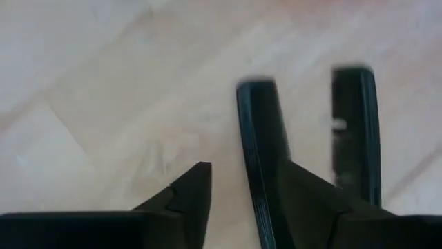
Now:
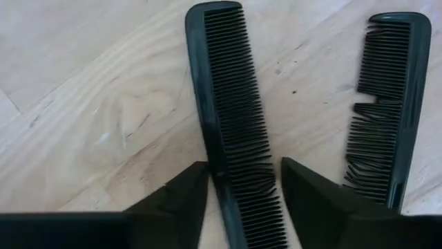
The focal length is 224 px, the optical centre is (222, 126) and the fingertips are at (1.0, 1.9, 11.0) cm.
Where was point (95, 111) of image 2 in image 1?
[145, 150]
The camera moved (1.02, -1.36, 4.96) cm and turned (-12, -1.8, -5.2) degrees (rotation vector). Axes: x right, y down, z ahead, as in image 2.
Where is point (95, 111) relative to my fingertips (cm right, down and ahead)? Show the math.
Match in image 1: (145, 150)
Lens distortion: small
Without the rotation = (145, 150) rotated by (12, 1.8, 5.2) degrees = (153, 96)
Shift in x = 153 - 95 = 58 px
Pixels from centre = 153 - 222 = -69 px
Depth = (focal length · move right - pixels from centre · move ahead) / shift = (224 · 1.02 - (-69) · 4.96) / 58 = (228.48 - (-342.24)) / 58 = 570.72 / 58 = 9.8 cm
Right of the camera = (x - centre x) · depth / focal length = (95 - 222) · 9.8 / 224 = -5.6 cm
Down from the camera = (y - centre y) · depth / focal length = (111 - 126) · 9.8 / 224 = -0.7 cm
From the fingertips = (right, down, depth) - fingertips = (-5.6, -0.7, 9.8) - (1.0, 1.9, 11.0) = (-6.6, -2.6, -1.2) cm
If I closed now, would that point be between the fingertips? no
